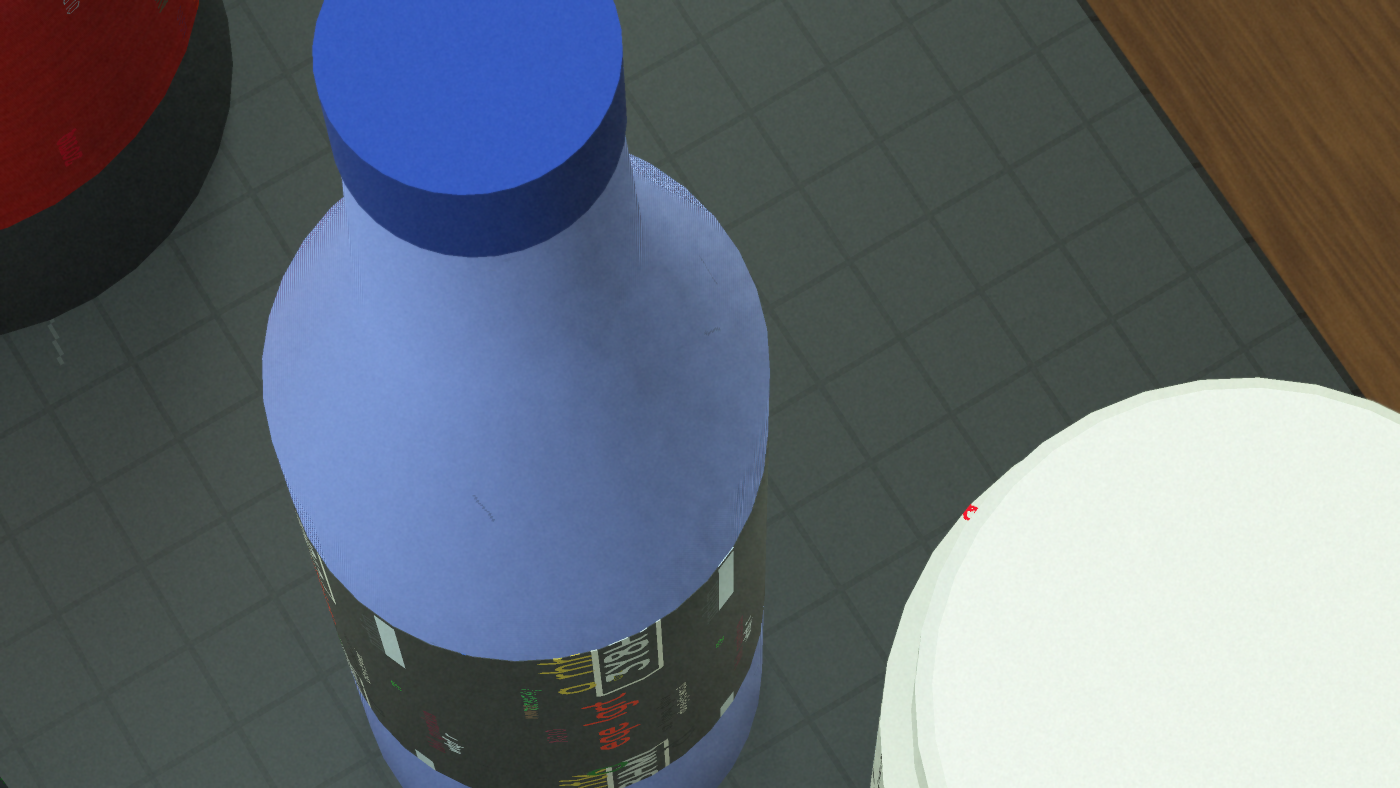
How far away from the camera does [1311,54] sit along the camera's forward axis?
5.250ft

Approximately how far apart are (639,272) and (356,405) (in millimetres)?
37

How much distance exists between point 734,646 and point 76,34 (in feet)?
0.402

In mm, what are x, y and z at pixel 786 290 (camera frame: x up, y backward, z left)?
(16, -634, -13)

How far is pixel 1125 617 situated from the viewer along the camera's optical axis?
49.5 cm

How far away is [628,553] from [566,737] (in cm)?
6.8

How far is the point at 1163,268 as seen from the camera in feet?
2.082

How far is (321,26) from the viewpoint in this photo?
39.7cm

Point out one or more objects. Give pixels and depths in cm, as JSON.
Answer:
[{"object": "bottle", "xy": [522, 410], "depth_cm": 44.6}]

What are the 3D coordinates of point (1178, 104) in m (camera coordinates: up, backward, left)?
(0.112, -1.594, -0.186)

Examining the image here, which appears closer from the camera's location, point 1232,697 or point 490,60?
point 490,60

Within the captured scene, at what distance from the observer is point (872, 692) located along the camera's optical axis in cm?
61.3

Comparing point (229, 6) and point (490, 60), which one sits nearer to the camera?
point (490, 60)

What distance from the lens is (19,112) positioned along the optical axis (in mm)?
564

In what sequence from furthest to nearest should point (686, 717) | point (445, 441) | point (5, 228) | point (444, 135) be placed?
point (5, 228) → point (686, 717) → point (445, 441) → point (444, 135)

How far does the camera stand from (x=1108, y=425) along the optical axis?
50.3cm

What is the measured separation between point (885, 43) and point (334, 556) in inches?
7.49

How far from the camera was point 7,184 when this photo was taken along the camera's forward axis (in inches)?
22.93
